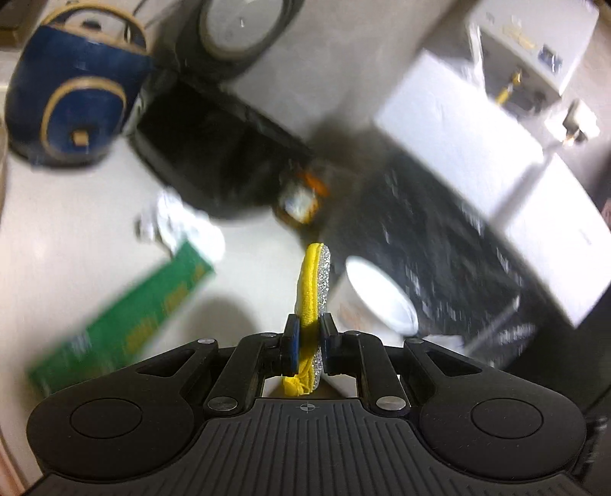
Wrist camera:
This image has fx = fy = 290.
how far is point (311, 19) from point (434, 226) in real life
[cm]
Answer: About 60.0 centimeters.
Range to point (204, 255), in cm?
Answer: About 33.1 centimeters.
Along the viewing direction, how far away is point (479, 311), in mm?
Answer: About 433 millimeters.
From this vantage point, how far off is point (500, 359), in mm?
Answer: About 434 millimeters.
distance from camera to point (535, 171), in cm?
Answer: About 33.8 centimeters.
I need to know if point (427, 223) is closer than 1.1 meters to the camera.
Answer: Yep.
